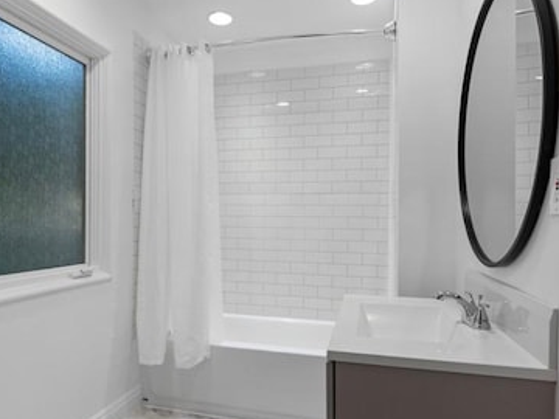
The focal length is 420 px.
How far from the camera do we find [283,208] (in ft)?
11.0

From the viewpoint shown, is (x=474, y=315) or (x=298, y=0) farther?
(x=298, y=0)

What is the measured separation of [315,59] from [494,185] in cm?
221

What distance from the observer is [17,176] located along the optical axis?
1.75 metres

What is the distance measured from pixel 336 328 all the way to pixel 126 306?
152cm

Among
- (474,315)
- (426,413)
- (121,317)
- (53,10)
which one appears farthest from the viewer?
(121,317)

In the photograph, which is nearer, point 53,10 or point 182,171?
point 53,10

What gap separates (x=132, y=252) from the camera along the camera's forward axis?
8.05 ft

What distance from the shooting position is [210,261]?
2.48 m

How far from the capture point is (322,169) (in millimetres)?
3308

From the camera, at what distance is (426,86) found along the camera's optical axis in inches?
82.0

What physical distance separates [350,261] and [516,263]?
6.52 feet

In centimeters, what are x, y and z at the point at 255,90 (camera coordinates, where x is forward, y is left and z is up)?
(343, 21, 96)

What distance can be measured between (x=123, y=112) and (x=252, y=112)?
4.24 ft

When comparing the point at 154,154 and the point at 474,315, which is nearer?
the point at 474,315

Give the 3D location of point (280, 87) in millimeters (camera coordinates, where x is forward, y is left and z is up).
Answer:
(3391, 7, 972)

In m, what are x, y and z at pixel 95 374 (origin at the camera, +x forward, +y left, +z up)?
(2.09, 0.96, -0.86)

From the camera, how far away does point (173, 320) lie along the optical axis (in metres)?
2.42

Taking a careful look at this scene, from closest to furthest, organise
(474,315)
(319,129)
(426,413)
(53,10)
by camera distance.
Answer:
(426,413)
(474,315)
(53,10)
(319,129)

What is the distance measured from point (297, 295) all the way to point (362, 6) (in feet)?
6.80

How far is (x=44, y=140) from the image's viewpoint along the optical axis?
192 centimetres

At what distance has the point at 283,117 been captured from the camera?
3.38 m

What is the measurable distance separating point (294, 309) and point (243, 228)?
772 millimetres
